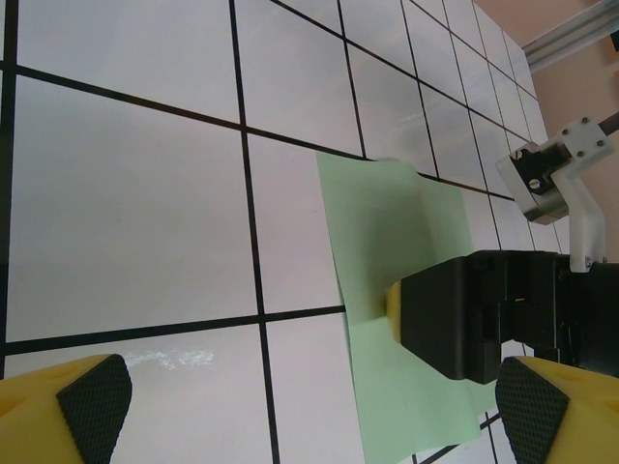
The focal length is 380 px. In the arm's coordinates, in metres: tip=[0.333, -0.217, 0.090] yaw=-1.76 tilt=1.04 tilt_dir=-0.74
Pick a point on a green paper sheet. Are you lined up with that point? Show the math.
Green paper sheet: at (398, 222)
Spot straight below the gripper: (173, 374)
Gap right in the image ≈ 0.155 m
Gap up in the image ≈ 0.106 m
Image right, in the arm's axes = (cos(yaw), sin(yaw)) = (cos(-1.76), sin(-1.76)) = (-0.188, -0.982)
Image up, in the arm's axes = (-sin(yaw), cos(yaw)) = (0.982, -0.188)
Move = gap right × image right + gap up × image up = 0.155 × (-0.188, -0.982) + 0.106 × (0.982, -0.188) = (0.075, -0.172) m
New position = tip + move = (0.333, -0.217) + (0.075, -0.172) = (0.408, -0.389) m
Length of the move = √(0.075² + (-0.172)²) = 0.188 m
Lined up (within 0.02 m)? 0.188 ≥ 0.02, so no
